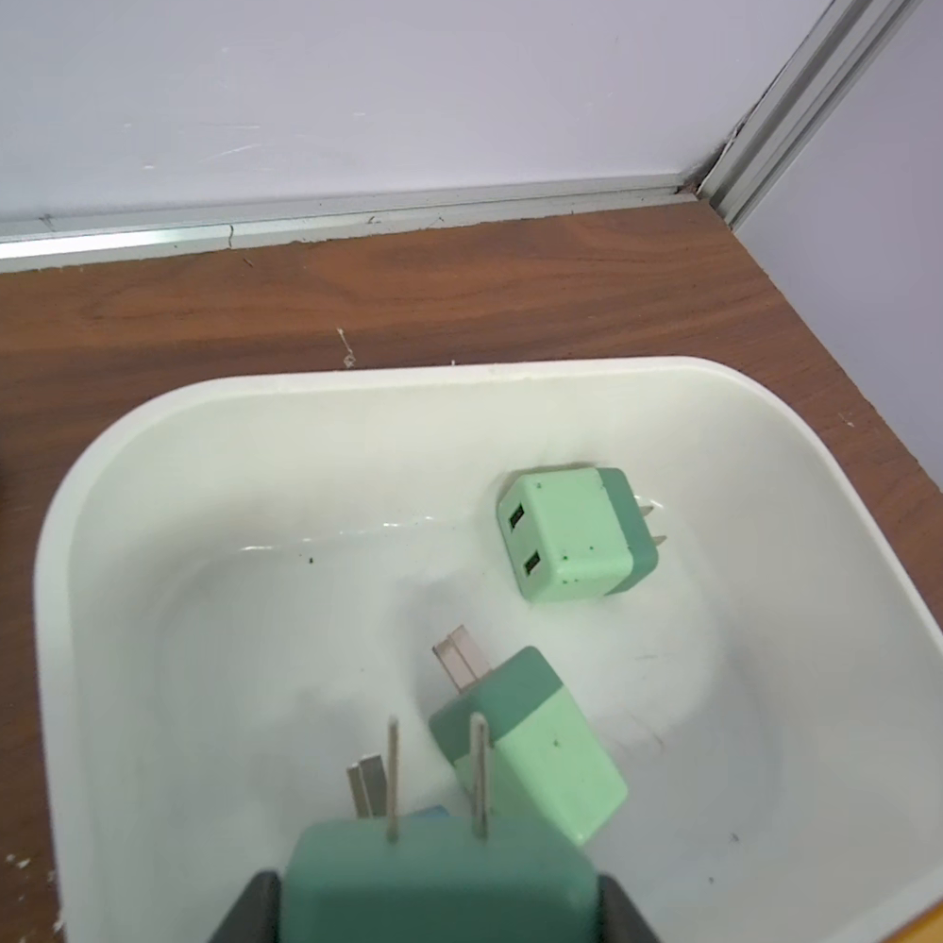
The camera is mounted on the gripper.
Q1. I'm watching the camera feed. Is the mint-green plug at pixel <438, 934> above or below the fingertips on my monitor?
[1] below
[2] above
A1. [1] below

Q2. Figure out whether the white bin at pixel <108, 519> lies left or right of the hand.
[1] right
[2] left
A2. [2] left

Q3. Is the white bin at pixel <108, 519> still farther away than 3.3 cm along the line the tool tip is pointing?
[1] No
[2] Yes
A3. [2] Yes

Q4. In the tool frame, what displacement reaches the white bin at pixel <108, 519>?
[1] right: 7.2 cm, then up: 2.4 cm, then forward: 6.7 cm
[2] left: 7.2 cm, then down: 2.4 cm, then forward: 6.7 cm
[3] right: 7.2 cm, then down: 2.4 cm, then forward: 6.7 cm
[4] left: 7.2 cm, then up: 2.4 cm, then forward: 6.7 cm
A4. [4] left: 7.2 cm, then up: 2.4 cm, then forward: 6.7 cm

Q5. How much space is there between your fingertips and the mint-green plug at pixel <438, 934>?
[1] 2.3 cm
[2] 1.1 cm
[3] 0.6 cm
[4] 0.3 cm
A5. [1] 2.3 cm

